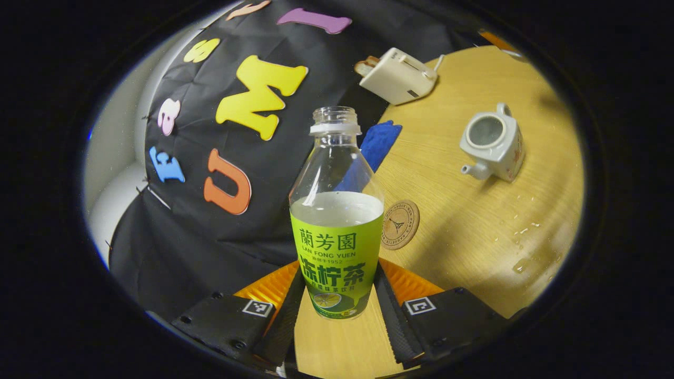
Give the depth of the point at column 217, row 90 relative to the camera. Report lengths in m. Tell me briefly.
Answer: The depth is 0.427 meters.
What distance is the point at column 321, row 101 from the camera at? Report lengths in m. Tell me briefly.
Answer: It's about 0.486 meters away.
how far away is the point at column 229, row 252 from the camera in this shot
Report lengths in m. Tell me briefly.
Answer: 0.698 meters, roughly.
